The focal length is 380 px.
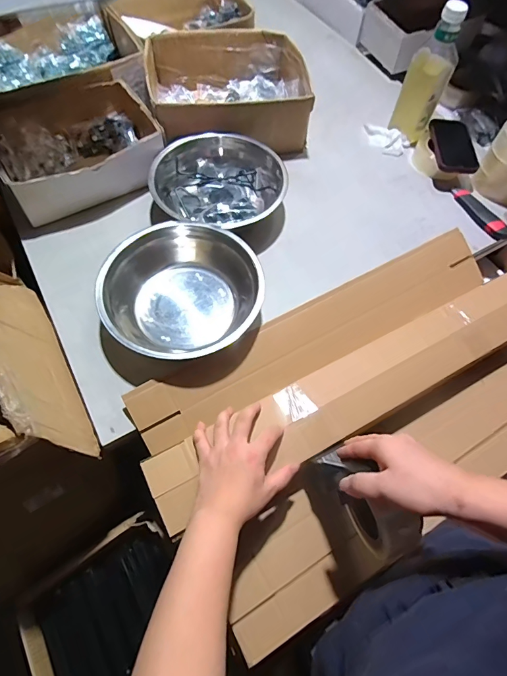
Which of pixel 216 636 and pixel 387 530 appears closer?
pixel 216 636

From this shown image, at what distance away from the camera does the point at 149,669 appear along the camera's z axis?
11.91 inches

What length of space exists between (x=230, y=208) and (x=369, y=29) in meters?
0.79

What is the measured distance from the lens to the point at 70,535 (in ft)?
2.22

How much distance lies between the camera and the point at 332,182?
0.87 meters

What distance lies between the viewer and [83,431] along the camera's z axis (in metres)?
0.55

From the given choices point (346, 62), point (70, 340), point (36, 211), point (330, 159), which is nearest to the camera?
point (70, 340)

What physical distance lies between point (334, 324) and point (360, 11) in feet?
3.21

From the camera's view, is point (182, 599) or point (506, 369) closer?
point (182, 599)

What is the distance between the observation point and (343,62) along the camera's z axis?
3.502ft

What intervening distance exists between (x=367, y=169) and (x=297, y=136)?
6.84 inches

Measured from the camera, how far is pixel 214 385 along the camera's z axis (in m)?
0.58

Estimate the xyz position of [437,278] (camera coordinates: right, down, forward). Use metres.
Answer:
(0.347, -0.112, 0.714)

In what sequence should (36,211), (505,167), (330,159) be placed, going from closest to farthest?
(36,211)
(505,167)
(330,159)

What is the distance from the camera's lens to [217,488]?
427 millimetres

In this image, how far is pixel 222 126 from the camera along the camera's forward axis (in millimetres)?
791

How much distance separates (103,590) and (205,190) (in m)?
0.75

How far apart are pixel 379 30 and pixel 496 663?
128.8cm

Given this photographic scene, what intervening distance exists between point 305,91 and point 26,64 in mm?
660

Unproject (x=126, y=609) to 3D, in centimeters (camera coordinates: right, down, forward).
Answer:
(-22.1, 47.4, 66.2)

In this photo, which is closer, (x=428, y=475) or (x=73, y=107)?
(x=428, y=475)

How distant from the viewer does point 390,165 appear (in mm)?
856

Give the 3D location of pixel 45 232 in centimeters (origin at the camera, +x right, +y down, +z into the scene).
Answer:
(-39.6, -20.1, 72.0)
